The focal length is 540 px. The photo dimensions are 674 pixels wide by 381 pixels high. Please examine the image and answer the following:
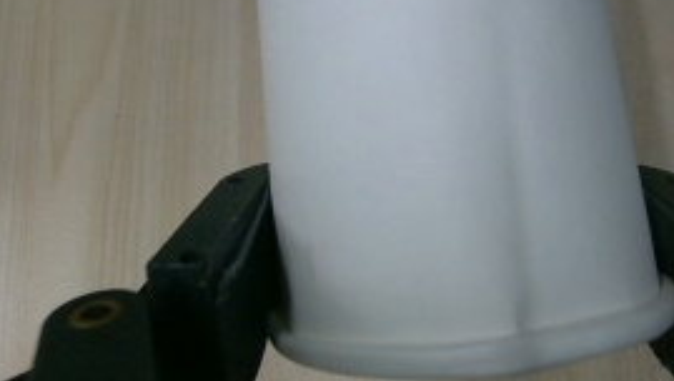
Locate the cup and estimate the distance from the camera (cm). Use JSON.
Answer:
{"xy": [444, 111], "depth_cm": 6.1}

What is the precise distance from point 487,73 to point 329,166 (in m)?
0.022

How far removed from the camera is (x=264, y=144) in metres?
0.173

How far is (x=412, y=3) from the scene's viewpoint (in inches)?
2.45

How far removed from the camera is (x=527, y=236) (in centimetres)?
6.0

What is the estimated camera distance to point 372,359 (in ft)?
0.206

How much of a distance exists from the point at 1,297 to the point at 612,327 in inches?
7.79

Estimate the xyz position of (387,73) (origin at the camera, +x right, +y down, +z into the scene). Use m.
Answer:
(0.006, -0.014, 0.063)

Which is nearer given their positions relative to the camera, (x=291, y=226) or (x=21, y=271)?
(x=291, y=226)

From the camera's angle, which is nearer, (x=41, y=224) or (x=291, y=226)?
(x=291, y=226)

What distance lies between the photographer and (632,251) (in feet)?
0.208

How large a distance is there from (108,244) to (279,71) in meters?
0.133

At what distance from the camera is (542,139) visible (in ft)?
0.200

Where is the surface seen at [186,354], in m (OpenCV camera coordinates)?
(-0.018, 0.020, 0.069)

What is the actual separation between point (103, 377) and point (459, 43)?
0.167 ft

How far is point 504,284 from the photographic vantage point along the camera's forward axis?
0.194ft

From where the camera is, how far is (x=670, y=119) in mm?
133
